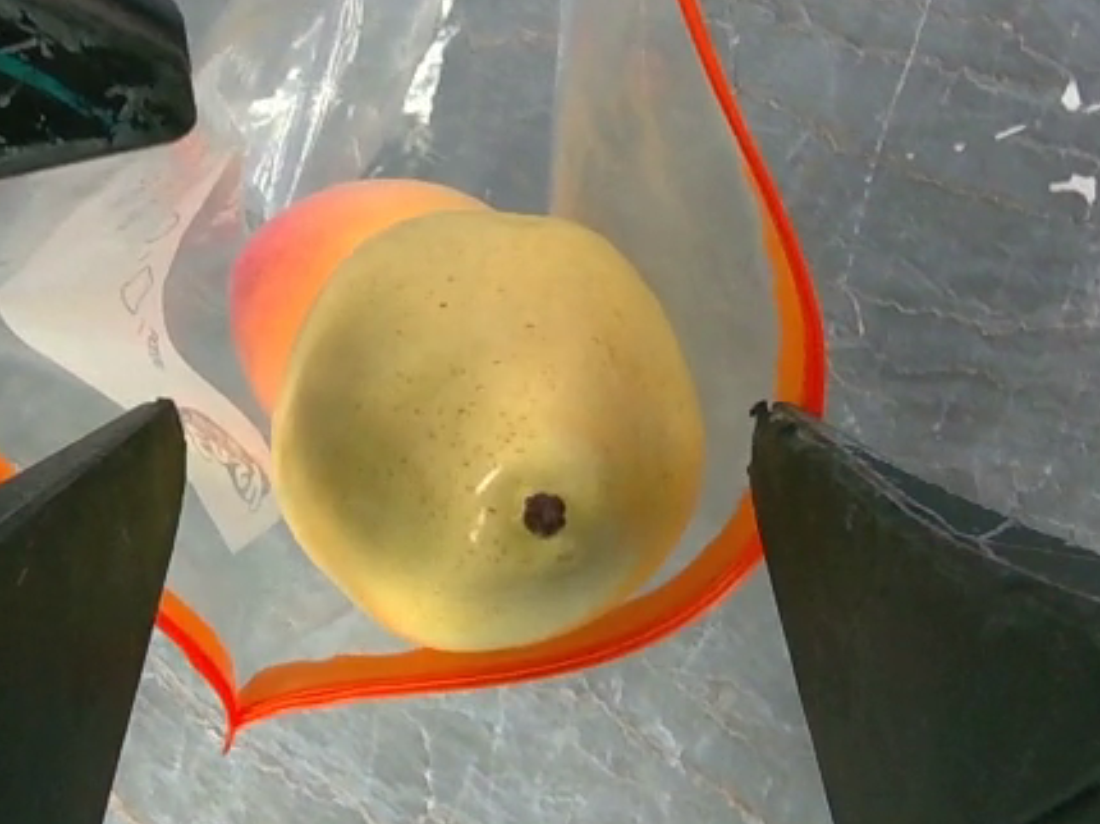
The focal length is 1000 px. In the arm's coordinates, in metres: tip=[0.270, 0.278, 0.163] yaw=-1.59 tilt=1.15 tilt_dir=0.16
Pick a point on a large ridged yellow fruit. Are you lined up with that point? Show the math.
Large ridged yellow fruit: at (489, 420)
Going straight down, the gripper lands at: (463, 415)
Gap right in the image ≈ 0.009 m
Gap up in the image ≈ -0.003 m
Image right, in the arm's axes = (cos(yaw), sin(yaw)) = (cos(-1.59), sin(-1.59)) = (-0.019, -1.000)
Image up, in the arm's axes = (-sin(yaw), cos(yaw)) = (1.000, -0.019)
Move = gap right × image right + gap up × image up = 0.009 × (-0.019, -1.000) + (-0.003) × (1.000, -0.019) = (-0.003, -0.009) m
Goal = tip + move = (0.270, 0.278) + (-0.003, -0.009) = (0.267, 0.269) m
Length of the move = √((-0.003)² + (-0.009)²) = 0.009 m
Lined up (within 0.02 m)? 0.009 < 0.02, so yes
